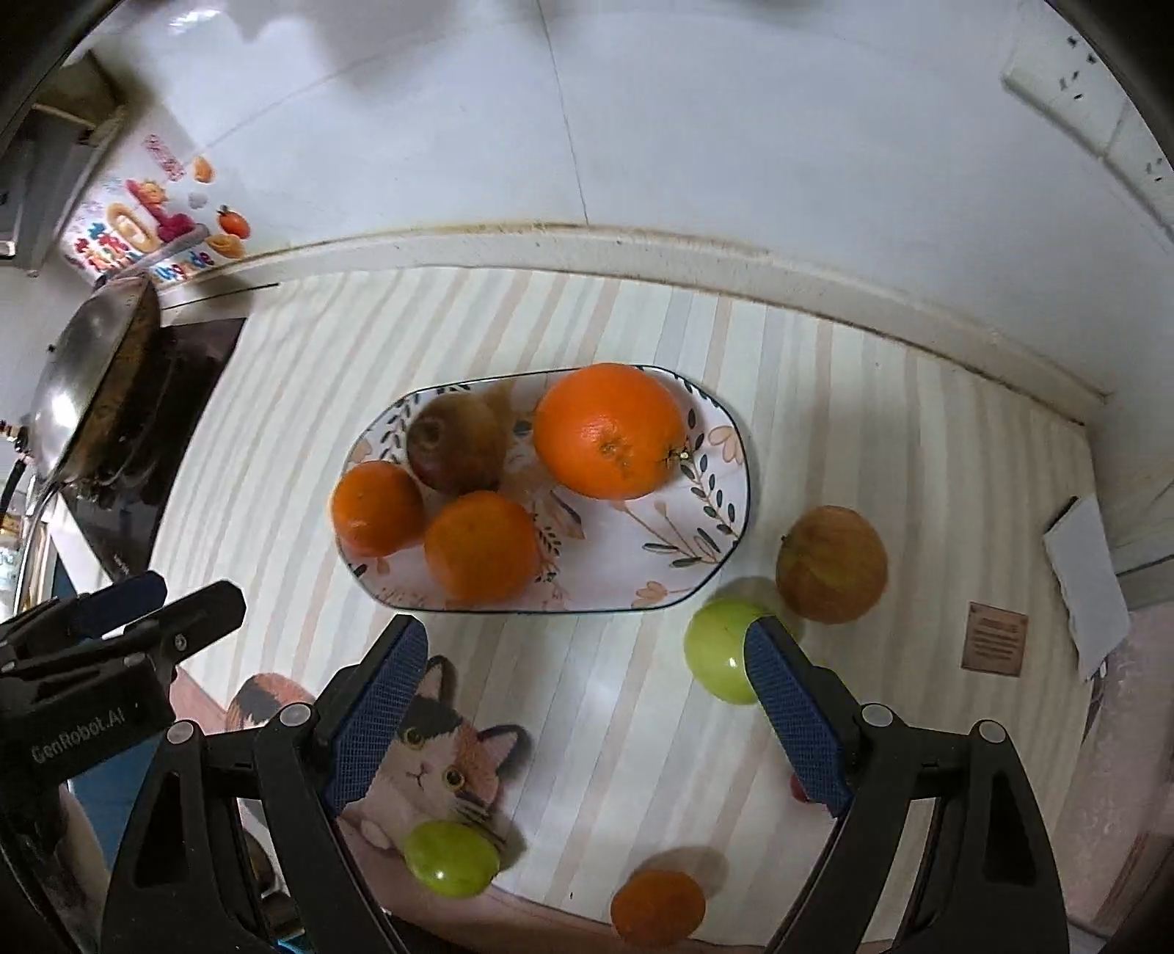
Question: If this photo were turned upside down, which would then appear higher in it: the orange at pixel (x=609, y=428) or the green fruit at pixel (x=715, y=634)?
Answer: the green fruit

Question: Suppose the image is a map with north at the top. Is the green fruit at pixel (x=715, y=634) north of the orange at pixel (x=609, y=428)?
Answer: no

